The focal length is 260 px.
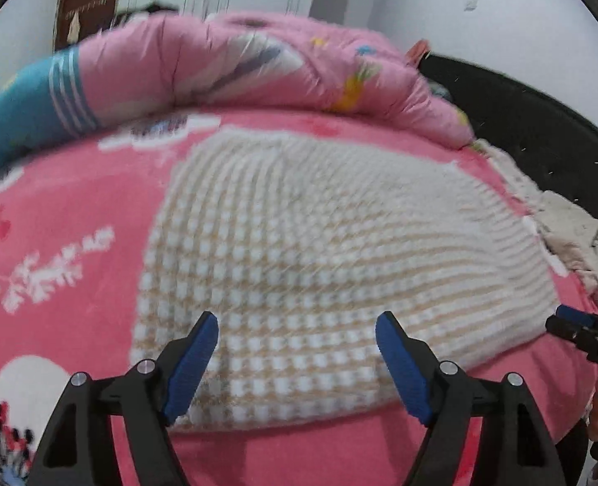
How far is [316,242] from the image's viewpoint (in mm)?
179

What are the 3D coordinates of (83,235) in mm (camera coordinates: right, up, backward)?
(-201, 9, -175)

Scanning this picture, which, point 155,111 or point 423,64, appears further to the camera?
point 423,64

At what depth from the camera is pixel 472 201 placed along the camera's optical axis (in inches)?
10.58

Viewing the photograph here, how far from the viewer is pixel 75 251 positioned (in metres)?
0.160

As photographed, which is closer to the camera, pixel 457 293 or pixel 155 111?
pixel 457 293

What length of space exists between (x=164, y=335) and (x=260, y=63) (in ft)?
1.928

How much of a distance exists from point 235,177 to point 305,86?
1.569 feet

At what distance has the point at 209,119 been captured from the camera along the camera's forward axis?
0.459 metres

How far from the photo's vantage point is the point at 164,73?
0.402 m

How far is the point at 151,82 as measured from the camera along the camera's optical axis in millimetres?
398

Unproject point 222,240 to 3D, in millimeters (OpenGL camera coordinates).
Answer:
(-48, 1, -153)

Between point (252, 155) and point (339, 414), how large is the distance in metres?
0.216

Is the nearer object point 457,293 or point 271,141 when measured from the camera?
point 457,293

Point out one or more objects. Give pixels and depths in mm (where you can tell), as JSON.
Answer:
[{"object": "pink bed sheet", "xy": [45, 230]}, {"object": "checked garment", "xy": [314, 263], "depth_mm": 163}]

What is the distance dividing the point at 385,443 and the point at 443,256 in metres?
0.140

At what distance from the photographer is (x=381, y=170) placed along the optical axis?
0.793 feet

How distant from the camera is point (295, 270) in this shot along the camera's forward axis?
0.157 meters
